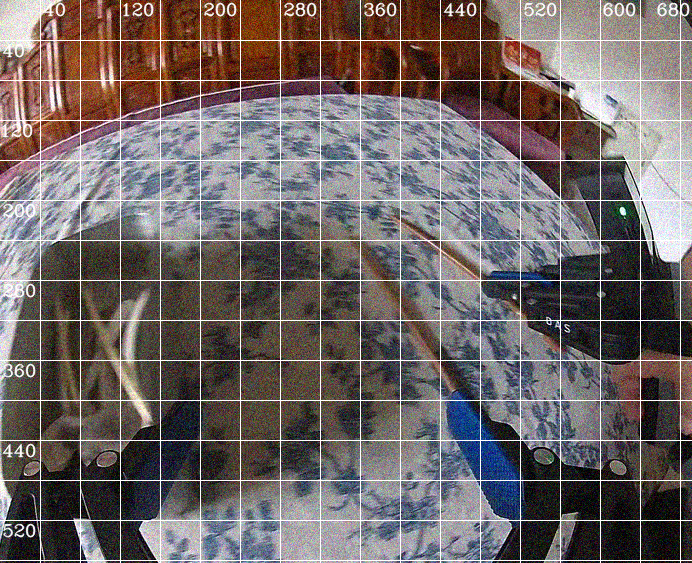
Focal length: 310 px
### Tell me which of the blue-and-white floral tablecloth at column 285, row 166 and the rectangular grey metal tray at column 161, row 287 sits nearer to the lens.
The rectangular grey metal tray

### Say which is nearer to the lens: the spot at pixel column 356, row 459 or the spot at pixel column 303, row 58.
The spot at pixel column 356, row 459

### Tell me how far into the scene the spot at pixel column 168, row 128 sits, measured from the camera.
42.6 centimeters

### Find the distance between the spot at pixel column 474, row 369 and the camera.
20.1 centimeters

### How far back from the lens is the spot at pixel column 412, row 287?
24.3 centimeters

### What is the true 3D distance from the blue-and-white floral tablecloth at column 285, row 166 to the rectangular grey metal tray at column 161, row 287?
22.3 centimeters

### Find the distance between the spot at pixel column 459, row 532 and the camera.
12.8 centimeters

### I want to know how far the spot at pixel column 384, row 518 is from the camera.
13.3 centimeters

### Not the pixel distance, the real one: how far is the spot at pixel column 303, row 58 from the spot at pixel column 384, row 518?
131.8 centimeters

